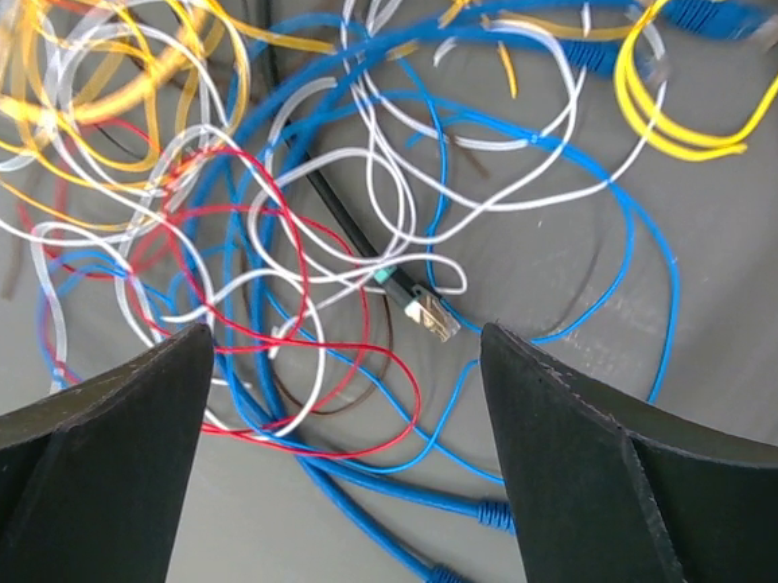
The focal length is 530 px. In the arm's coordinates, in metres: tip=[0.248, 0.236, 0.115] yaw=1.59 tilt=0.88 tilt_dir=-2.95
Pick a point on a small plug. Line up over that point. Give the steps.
Small plug: at (423, 310)
Going straight down, the gripper lands at: (393, 304)
Offset right in the image: about 0.015 m
Offset up in the image: about -0.001 m
Image right, in the arm's axes = (cos(yaw), sin(yaw)) = (cos(1.59), sin(1.59)) = (-0.019, 1.000)
Image up, in the arm's axes = (-sin(yaw), cos(yaw)) = (-1.000, -0.019)
Move = offset right * image right + offset up * image up = 0.015 * (-0.019, 1.000) + (-0.001) * (-1.000, -0.019) = (0.001, 0.015) m
New position = tip + move = (0.248, 0.236) + (0.001, 0.015) = (0.249, 0.251) m
Length of the move = sqrt(0.001^2 + 0.015^2) = 0.015 m
Lined up before moving (within 0.02 m)? 0.015 < 0.02, so yes
